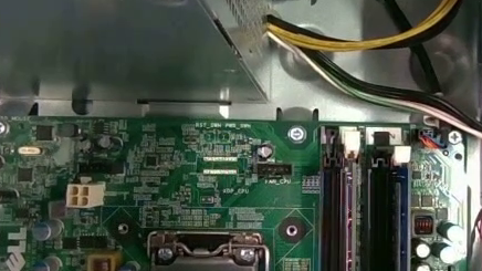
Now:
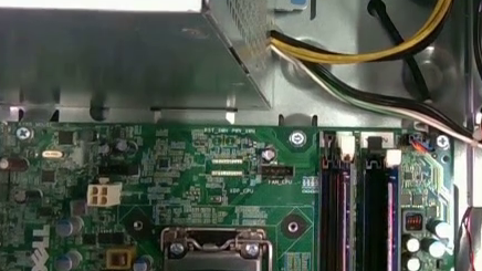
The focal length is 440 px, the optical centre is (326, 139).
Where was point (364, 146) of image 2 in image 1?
[369, 142]
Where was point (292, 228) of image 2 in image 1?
[291, 232]
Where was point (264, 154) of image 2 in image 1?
[261, 151]
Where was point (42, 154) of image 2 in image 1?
[18, 150]
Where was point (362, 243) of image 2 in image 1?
[366, 248]
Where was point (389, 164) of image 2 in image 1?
[397, 162]
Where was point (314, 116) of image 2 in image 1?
[315, 110]
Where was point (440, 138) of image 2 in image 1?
[452, 134]
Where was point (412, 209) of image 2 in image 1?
[422, 211]
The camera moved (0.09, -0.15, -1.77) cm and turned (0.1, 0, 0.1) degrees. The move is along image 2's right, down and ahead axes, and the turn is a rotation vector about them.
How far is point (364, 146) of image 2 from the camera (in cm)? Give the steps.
In image 1: (369, 142)
Lens distortion: small
With the camera's turn undone = (369, 142) rotated by (-0.1, 0, -0.1) degrees = (369, 143)
Disparity in x = 369 − 364 = 5 px, too small to triangulate
Estimated depth ≈ 21.8 cm
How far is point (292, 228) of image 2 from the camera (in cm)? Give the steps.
In image 1: (291, 232)
Lens distortion: small
With the camera's turn undone = (291, 232) rotated by (-0.1, 0, -0.1) degrees = (291, 233)
Disparity in y = 233 − 228 = 5 px, too small to triangulate
Estimated depth ≈ 21.6 cm
